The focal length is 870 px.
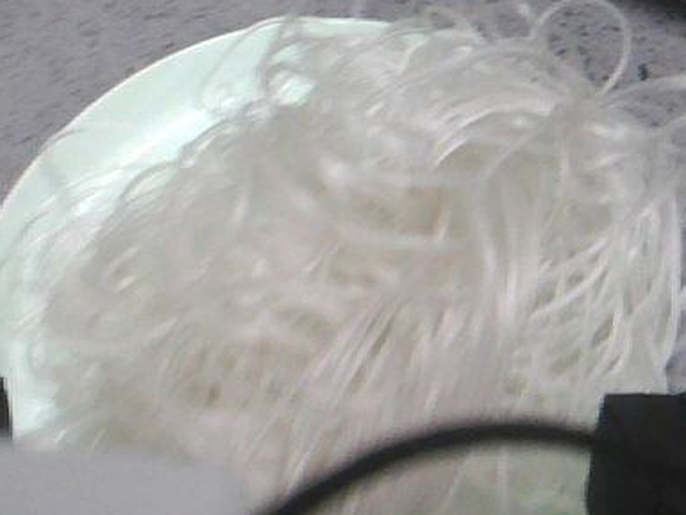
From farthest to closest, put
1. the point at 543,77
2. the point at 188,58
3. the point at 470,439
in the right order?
the point at 188,58 → the point at 543,77 → the point at 470,439

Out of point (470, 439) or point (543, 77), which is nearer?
point (470, 439)

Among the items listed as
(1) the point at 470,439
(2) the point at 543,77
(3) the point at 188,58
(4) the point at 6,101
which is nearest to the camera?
(1) the point at 470,439

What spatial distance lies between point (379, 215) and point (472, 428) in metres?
0.047

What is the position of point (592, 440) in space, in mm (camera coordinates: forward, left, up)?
(107, -30, -22)

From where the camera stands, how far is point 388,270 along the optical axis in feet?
0.595

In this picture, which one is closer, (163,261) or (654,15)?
(163,261)

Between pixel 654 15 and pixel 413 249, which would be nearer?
pixel 413 249

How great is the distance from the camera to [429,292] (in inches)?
7.00

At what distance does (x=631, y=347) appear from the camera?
0.608 ft

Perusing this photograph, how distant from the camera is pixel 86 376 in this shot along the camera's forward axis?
196 mm

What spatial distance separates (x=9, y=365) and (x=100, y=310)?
0.067 metres

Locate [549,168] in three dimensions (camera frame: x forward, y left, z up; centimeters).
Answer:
(18.4, -4.3, 1.8)

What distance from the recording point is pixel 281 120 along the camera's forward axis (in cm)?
18.1

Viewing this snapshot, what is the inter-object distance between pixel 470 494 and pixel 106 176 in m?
0.153

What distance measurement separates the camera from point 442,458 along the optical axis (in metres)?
0.178

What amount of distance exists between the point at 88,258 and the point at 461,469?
95 mm

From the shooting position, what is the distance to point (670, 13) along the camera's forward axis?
0.914ft

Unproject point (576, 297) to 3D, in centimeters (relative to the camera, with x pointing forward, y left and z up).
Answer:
(18.1, -4.7, -0.8)

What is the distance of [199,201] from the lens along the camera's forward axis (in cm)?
18.4

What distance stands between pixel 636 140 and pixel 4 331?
0.176 m

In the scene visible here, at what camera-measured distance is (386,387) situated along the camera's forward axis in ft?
0.576

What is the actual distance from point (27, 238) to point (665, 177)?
0.563 ft
